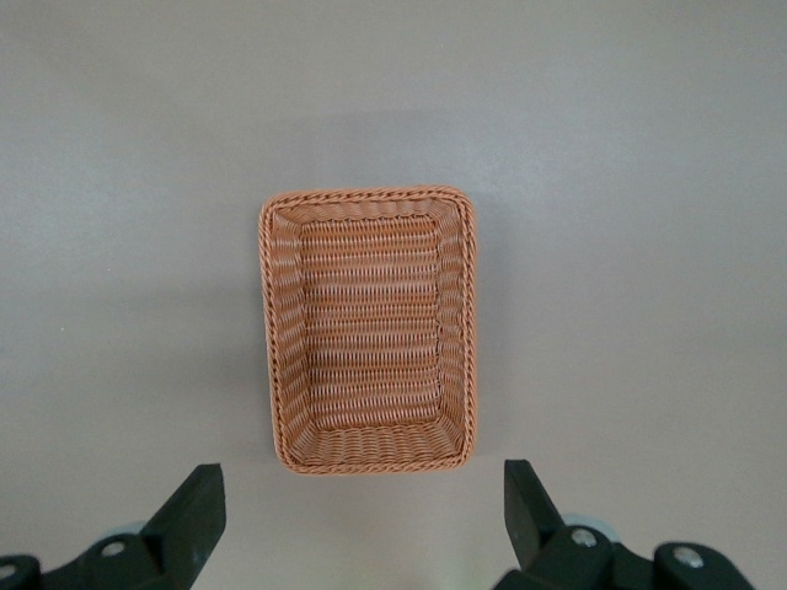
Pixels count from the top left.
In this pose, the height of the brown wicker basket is 0.054 meters.
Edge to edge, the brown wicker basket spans 0.243 meters.
